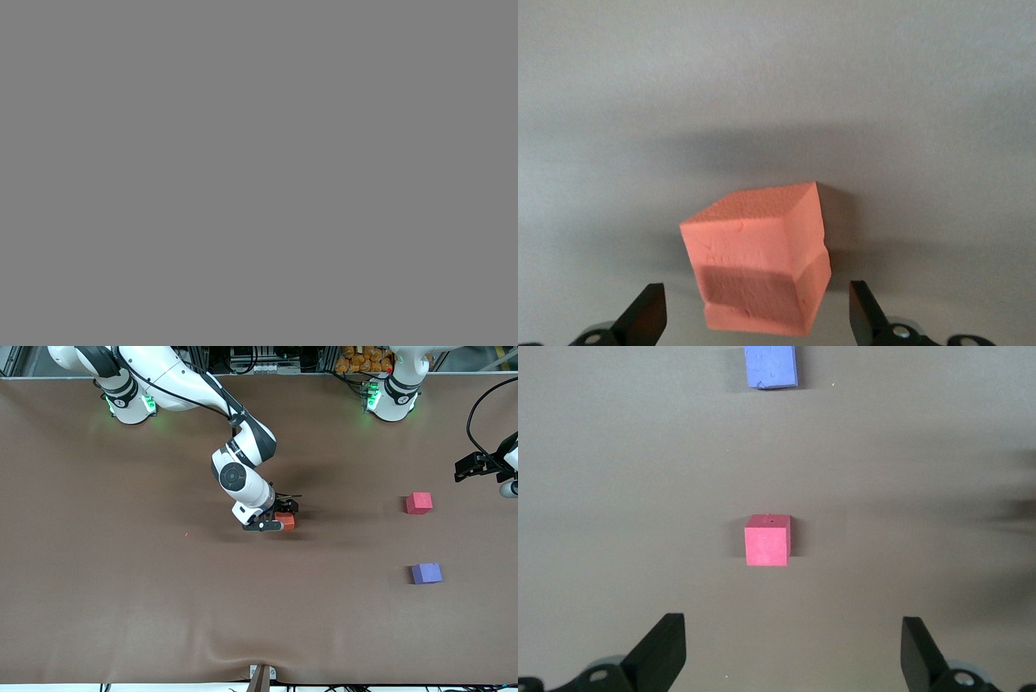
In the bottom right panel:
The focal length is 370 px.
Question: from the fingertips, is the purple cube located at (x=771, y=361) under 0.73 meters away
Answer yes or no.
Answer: yes

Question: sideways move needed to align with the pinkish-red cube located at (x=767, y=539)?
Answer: 60 millimeters to the left, more or less.

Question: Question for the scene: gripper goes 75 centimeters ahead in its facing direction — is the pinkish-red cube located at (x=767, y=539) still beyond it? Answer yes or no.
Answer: no

